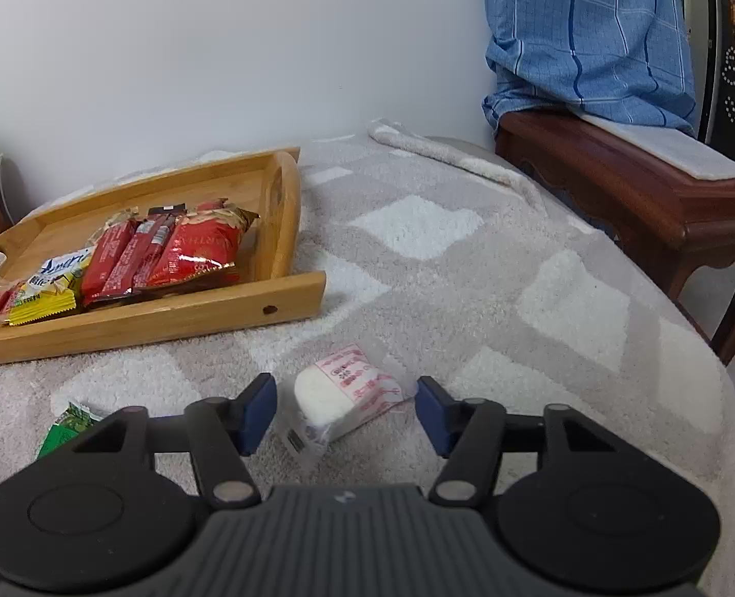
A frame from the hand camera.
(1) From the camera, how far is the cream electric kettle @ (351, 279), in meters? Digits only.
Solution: Not in view
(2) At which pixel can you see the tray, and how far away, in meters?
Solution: (145, 322), 0.185m
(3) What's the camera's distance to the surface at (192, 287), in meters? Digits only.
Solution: 0.202
